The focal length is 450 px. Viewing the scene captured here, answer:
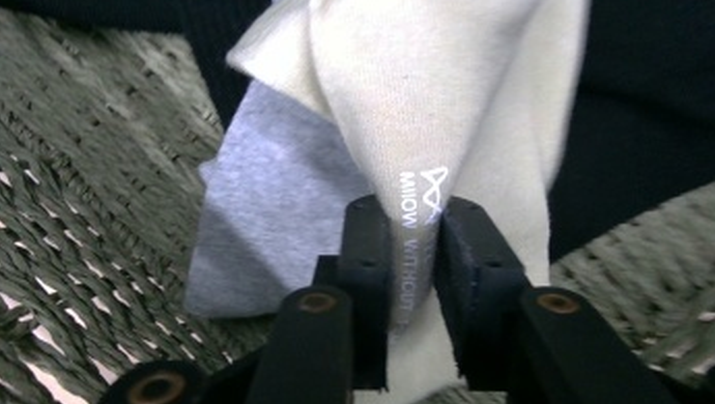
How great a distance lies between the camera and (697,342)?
142 mm

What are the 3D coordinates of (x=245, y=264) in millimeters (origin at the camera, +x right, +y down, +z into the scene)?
(-34, 19, 140)

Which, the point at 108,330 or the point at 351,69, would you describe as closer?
the point at 351,69

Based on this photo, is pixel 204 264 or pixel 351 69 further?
pixel 204 264

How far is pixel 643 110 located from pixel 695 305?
0.241 ft

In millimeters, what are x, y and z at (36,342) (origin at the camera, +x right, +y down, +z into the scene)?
(-73, 32, 104)

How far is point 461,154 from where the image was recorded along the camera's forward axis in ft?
0.305

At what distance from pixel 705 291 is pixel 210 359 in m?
0.177

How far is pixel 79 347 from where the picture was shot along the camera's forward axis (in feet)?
0.370

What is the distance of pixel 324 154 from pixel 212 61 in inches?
2.00

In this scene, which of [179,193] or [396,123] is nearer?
[396,123]

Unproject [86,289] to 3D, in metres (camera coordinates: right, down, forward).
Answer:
(-0.077, 0.025, 0.130)

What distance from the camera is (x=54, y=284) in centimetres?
12.1

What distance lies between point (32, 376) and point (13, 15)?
0.122 metres

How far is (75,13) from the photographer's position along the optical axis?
0.139 meters

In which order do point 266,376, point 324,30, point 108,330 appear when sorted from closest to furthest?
1. point 266,376
2. point 324,30
3. point 108,330

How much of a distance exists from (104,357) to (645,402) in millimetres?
120

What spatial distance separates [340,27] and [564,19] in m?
0.054

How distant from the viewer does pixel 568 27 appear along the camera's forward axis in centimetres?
10.5

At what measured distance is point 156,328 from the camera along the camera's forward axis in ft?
0.466

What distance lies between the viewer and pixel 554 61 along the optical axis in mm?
106

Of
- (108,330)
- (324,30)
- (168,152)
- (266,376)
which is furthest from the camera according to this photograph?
(168,152)

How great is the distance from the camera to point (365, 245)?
83 millimetres
